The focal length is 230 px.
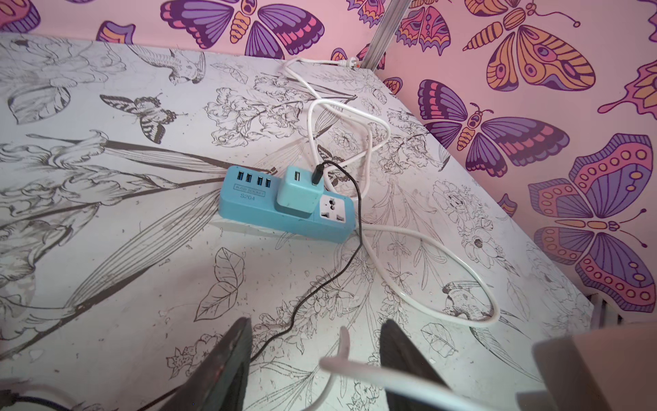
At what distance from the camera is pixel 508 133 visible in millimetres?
501

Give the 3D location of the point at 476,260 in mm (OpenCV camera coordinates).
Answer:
(262, 91, 380)

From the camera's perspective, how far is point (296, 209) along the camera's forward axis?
25.3 cm

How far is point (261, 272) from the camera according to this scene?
23.8cm

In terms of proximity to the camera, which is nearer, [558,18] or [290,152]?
[290,152]

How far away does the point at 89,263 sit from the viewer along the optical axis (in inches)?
7.49

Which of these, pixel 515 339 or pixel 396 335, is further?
pixel 515 339

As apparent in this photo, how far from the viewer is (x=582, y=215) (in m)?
0.444

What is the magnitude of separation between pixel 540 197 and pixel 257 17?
67.9cm

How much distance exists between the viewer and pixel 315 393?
0.653ft

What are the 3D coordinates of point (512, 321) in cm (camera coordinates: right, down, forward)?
(28.3, 16.2, 33.4)

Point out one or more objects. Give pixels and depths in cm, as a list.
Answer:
- blue power strip (249, 206): 24.1 cm

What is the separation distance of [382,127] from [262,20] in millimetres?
322

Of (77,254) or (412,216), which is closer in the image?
(77,254)

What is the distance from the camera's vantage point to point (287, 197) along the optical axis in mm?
230

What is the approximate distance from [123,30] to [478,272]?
0.673 meters

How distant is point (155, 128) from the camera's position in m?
0.289

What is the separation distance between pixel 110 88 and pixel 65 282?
23.9cm
